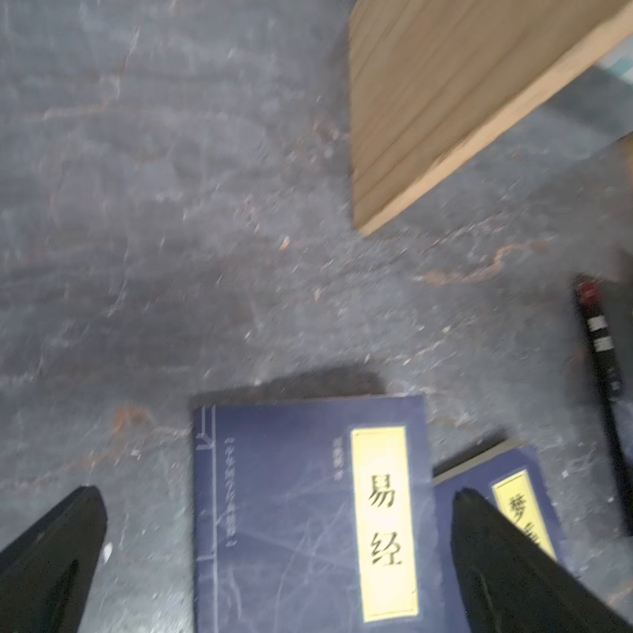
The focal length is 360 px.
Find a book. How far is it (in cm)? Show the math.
Pixel: (315, 517)
Edge pixels: (194, 519), (435, 515)
Span in pixels = √((435 - 194)² + (519 - 515)²) = 241 px
True span ≈ 13.3 cm
Distance = focal length × true span / span in pixels = 360 × 13.3 / 241 = 19.9 cm
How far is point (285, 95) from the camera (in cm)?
27.4
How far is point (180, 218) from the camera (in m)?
0.225
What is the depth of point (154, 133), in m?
0.232
